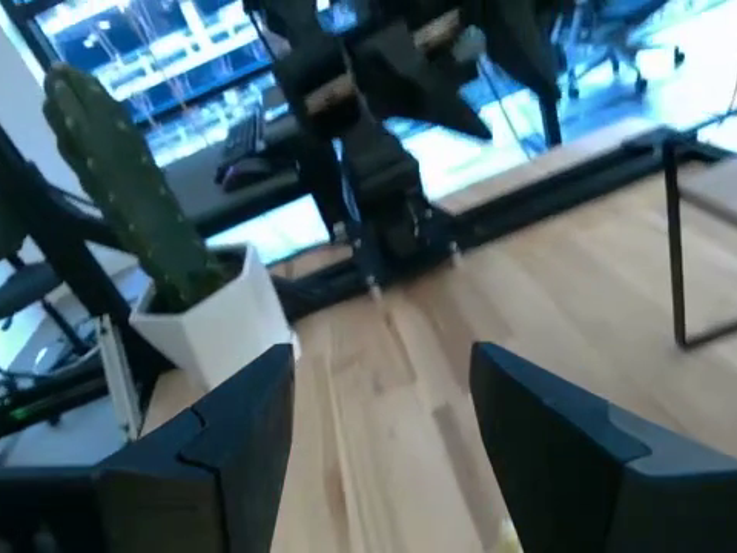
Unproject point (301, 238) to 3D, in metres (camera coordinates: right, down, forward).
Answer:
(-0.110, -0.062, 0.812)

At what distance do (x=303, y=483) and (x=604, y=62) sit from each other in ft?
11.594

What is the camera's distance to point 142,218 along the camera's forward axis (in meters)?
0.418

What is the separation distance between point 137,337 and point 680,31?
387.1cm

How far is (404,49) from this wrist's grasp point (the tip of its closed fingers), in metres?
0.212

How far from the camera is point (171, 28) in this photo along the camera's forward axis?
3.118 m

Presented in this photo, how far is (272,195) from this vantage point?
92.8 cm

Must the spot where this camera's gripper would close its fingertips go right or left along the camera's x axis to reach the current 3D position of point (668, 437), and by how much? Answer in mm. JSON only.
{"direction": "right", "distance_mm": 35}

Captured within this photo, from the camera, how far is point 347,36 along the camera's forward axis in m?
0.270

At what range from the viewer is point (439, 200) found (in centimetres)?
76.1

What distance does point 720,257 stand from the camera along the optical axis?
47.0 centimetres

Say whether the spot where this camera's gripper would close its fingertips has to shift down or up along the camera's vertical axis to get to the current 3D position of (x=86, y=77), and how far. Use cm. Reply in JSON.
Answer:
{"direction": "up", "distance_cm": 17.2}

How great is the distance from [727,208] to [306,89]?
0.823 ft

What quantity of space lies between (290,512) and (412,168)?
1.273 feet

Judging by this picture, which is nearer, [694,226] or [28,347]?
[694,226]

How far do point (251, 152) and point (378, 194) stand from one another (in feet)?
1.791

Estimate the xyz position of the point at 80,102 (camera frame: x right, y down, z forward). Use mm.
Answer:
(-219, -133, 365)

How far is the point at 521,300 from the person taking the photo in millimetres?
517

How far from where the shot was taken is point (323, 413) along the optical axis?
478mm

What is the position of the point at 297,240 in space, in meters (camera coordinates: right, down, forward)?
(-0.118, -0.060, 0.817)

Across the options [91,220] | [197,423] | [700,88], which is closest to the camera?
[197,423]

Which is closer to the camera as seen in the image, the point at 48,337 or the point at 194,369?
the point at 194,369

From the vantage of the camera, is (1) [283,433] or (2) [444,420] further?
(2) [444,420]

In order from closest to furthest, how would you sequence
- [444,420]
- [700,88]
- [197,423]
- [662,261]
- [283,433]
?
[197,423]
[283,433]
[444,420]
[662,261]
[700,88]

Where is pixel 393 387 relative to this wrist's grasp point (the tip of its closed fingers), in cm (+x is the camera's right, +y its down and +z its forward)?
(1.9, 8.7, 36.4)

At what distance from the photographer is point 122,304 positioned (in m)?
0.580

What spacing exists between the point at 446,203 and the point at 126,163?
1.538 ft
